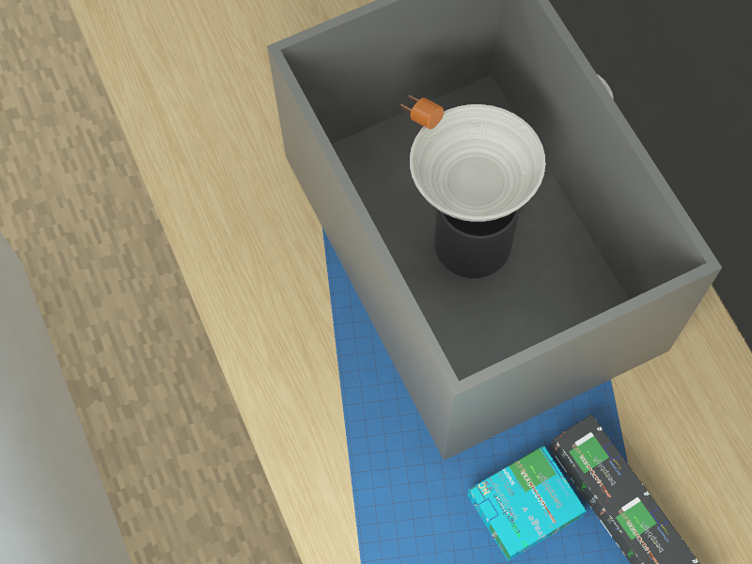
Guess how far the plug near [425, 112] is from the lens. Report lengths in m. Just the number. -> 1.19
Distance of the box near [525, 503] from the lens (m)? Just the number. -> 1.18
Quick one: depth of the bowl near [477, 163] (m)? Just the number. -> 1.23
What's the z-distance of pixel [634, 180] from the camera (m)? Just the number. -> 1.14
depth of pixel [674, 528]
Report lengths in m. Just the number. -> 1.16
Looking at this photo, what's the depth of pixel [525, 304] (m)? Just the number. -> 1.29
